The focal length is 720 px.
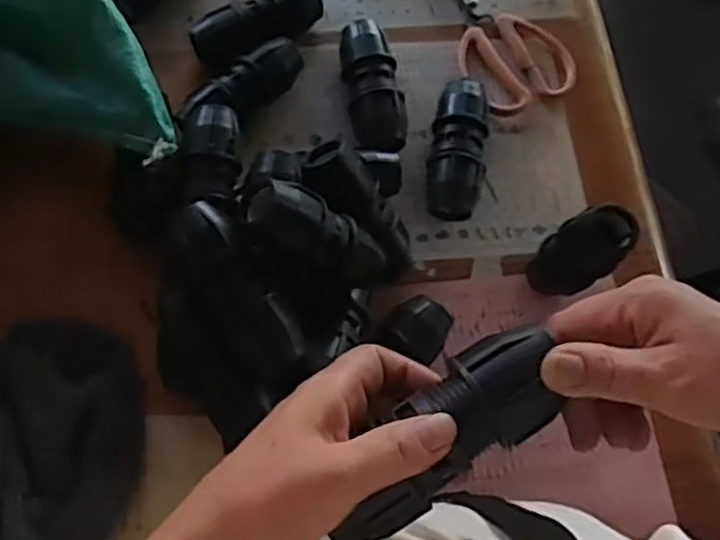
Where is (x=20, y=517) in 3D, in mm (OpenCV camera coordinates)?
(-219, 160, 452)

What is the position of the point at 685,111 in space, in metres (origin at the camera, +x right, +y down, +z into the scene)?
(0.727, -0.361, 1.681)

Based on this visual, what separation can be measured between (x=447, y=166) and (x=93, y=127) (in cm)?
27.2

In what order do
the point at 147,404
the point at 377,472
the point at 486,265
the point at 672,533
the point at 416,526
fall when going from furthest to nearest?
the point at 486,265, the point at 147,404, the point at 672,533, the point at 416,526, the point at 377,472

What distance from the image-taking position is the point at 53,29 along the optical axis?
49.4 cm

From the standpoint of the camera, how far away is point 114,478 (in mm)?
485

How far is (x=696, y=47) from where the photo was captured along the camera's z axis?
1663mm

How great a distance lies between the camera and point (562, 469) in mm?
549

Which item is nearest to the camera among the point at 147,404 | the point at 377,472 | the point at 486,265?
the point at 377,472

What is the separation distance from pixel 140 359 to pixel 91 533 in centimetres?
12.9

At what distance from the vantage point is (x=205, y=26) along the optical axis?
584mm

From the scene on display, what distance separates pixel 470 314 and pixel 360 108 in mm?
188

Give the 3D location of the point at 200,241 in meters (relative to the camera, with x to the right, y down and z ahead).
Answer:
(-0.102, -0.019, 0.447)

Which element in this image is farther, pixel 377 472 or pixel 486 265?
pixel 486 265

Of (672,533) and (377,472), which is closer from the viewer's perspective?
(377,472)

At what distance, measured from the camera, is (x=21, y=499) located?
17.92 inches

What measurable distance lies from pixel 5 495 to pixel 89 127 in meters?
0.26

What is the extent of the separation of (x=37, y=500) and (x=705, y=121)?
161.5 centimetres

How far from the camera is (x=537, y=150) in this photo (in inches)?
24.83

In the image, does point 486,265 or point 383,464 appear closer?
point 383,464

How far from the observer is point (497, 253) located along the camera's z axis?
0.60 metres

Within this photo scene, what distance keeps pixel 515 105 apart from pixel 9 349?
458mm

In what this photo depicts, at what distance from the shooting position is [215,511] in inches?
11.20
